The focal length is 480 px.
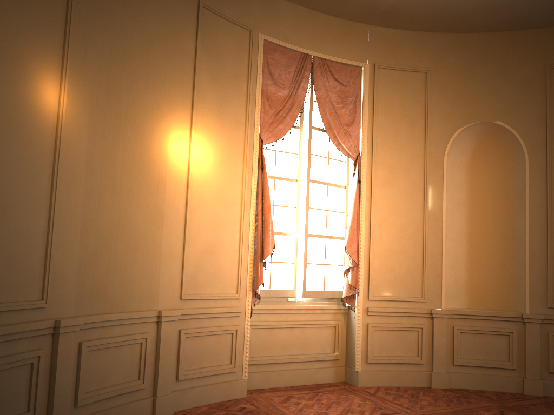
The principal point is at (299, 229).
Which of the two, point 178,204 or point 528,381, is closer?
point 178,204

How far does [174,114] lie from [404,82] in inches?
116

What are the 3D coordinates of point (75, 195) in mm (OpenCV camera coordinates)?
(-1550, -238, 3325)

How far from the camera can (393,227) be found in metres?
5.64

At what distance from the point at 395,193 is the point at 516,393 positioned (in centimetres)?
263

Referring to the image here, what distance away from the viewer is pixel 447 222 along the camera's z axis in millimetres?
5936

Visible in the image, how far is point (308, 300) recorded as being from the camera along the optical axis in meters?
5.47

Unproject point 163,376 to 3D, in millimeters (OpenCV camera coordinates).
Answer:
(-1149, 1241, 4052)

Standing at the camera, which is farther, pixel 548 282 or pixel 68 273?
pixel 548 282

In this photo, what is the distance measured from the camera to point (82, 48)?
3375 mm

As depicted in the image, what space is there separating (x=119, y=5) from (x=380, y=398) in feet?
14.1

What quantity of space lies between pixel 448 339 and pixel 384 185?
1933mm

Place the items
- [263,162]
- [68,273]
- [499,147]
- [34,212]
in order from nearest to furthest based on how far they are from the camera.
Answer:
[34,212], [68,273], [263,162], [499,147]

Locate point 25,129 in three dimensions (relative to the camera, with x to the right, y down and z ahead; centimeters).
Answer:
(-165, -60, 289)

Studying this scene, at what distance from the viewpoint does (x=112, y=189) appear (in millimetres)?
3665

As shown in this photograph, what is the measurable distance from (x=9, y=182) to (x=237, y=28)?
117 inches

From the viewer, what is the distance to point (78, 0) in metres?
3.33

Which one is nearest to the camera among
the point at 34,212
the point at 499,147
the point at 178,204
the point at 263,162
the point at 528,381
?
the point at 34,212

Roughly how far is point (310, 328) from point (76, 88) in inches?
136

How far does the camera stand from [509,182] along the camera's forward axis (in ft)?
19.4

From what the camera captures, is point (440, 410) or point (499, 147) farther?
point (499, 147)

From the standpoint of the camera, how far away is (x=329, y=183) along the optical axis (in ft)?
18.5

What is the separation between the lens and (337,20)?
5644 mm
